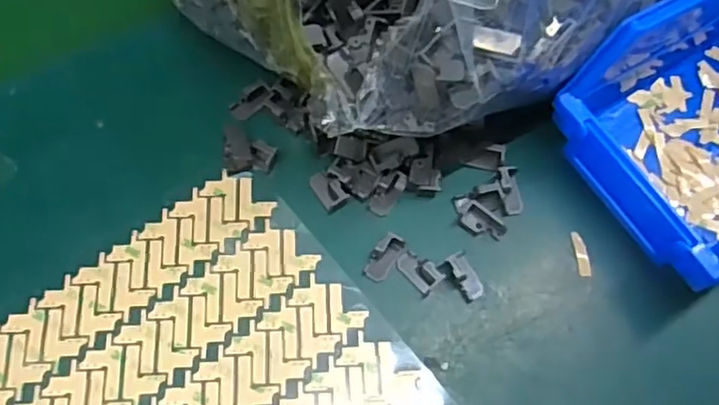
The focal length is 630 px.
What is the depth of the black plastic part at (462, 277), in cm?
28.3
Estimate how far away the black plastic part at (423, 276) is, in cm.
28.3
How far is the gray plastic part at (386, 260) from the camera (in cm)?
28.4
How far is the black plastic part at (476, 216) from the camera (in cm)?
29.2
